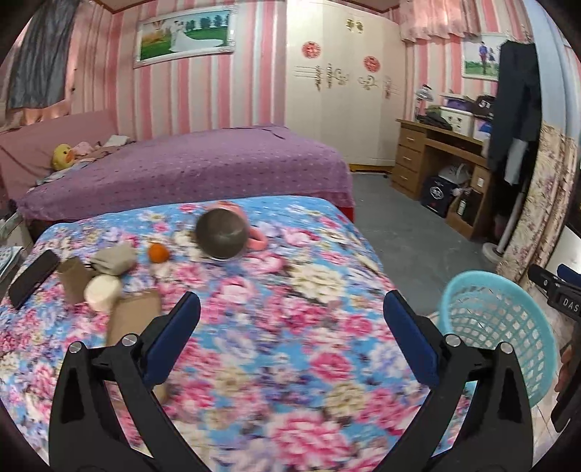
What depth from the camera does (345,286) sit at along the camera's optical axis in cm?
25.8

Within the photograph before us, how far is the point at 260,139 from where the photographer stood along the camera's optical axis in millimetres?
1363

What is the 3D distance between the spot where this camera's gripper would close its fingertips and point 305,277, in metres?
0.143

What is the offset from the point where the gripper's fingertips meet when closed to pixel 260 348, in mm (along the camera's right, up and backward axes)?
(-28, -77, -63)

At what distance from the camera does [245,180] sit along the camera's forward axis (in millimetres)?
956

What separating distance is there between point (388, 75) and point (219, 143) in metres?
2.278

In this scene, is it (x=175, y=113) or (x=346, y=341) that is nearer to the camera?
(x=346, y=341)

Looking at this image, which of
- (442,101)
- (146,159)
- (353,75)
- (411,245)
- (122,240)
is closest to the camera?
(122,240)

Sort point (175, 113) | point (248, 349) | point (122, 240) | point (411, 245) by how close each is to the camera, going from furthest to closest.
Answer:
point (175, 113) → point (411, 245) → point (122, 240) → point (248, 349)

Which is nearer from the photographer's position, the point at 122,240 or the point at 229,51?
the point at 122,240

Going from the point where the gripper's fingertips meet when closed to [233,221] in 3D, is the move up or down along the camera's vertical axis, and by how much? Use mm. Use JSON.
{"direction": "up", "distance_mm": 47}

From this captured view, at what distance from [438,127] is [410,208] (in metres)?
0.764

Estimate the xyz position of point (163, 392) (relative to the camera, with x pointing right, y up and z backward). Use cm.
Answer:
(-11.0, -14.0, -13.3)

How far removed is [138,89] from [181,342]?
3228 mm

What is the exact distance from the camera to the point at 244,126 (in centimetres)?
260.7

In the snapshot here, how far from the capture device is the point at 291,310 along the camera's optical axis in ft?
0.766

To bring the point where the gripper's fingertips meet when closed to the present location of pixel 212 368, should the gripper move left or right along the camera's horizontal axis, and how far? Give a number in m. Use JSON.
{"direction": "left", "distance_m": 0.071}

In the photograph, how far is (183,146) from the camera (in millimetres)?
1261

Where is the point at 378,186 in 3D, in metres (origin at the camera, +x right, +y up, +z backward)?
(0.917, 0.459, -2.175)

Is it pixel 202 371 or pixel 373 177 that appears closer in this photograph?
pixel 202 371

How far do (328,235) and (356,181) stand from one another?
6.868 ft

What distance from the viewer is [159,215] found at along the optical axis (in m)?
0.382

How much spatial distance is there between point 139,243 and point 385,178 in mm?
2659

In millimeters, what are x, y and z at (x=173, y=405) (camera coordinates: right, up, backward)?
(-99, -148, -127)

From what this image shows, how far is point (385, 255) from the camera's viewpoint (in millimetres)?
1158

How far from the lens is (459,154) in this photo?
4.217ft

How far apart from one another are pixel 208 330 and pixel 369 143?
2753mm
